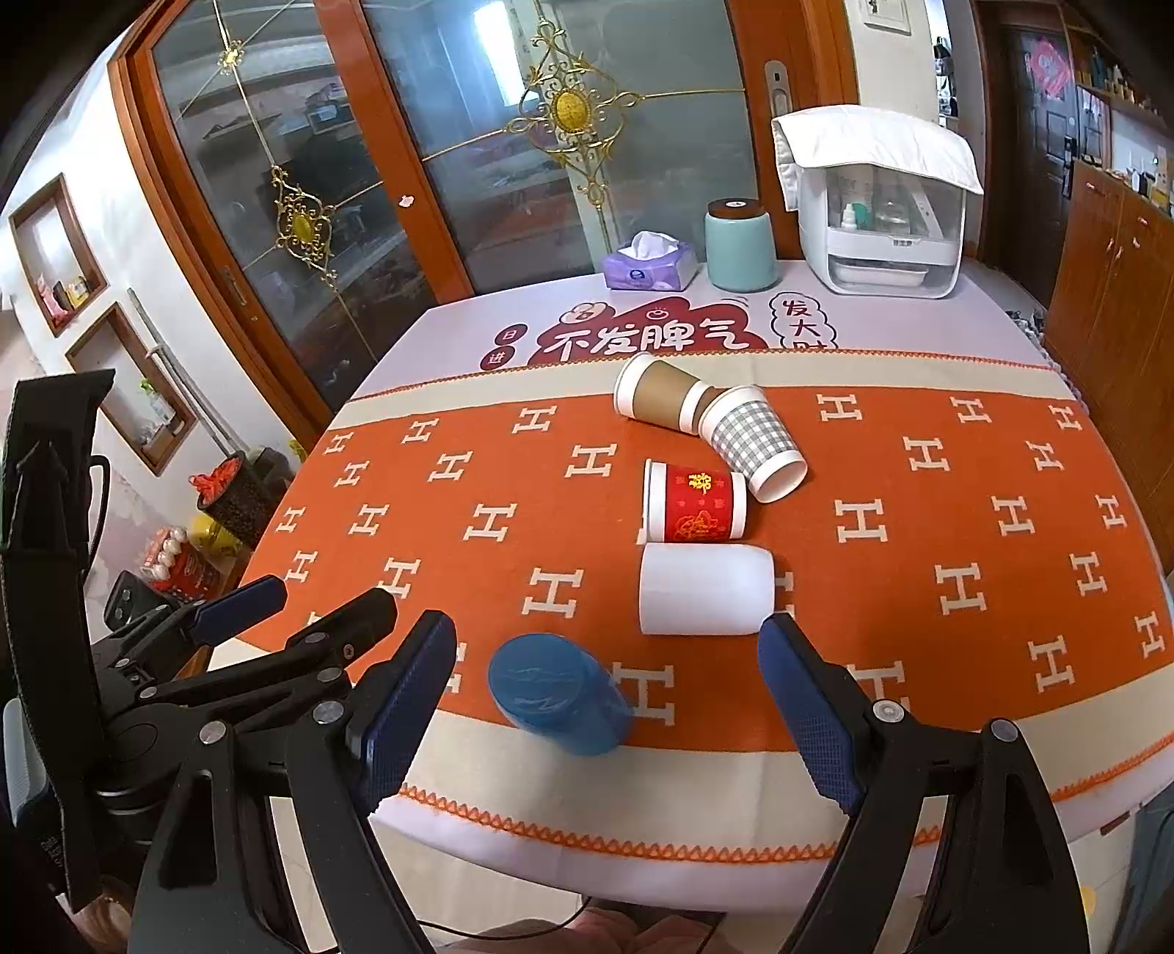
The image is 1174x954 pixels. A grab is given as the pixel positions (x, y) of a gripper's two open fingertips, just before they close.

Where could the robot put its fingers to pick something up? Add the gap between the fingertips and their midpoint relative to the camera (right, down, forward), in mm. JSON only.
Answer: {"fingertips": [[517, 746], [599, 644]], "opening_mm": 81, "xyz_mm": [-28, 113, 250]}

